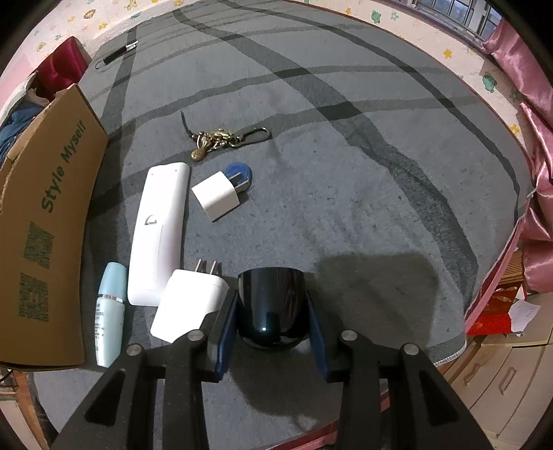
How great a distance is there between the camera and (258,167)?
190mm

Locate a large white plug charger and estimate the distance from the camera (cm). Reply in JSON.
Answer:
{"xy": [188, 305], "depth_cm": 12.1}

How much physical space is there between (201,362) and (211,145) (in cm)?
20.3

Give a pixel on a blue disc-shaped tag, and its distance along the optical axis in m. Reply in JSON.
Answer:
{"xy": [240, 172], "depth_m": 0.178}

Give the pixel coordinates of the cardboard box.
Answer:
[45, 221]

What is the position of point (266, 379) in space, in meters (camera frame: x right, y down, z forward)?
(-0.004, 0.091, 0.117)

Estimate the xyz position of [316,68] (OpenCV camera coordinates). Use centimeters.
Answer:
(7.2, -28.1, 26.1)

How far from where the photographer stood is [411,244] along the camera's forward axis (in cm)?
14.6

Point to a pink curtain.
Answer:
[542, 245]

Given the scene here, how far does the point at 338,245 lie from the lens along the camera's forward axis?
0.15 metres

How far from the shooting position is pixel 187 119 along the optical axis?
0.713ft

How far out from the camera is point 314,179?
0.592ft

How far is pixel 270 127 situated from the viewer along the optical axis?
20.9cm

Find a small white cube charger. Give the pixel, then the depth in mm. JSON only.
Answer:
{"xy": [216, 200], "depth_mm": 157}

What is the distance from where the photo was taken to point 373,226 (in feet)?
0.51

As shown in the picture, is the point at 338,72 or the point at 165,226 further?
the point at 338,72

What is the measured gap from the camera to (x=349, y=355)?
0.07 meters

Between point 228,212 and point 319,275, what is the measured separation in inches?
3.50

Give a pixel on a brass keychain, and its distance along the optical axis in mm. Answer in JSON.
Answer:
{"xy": [221, 138], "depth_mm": 204}

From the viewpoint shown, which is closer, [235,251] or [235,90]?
[235,251]

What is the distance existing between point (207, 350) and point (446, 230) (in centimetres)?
20.6

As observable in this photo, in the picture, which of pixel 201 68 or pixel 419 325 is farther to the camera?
pixel 201 68
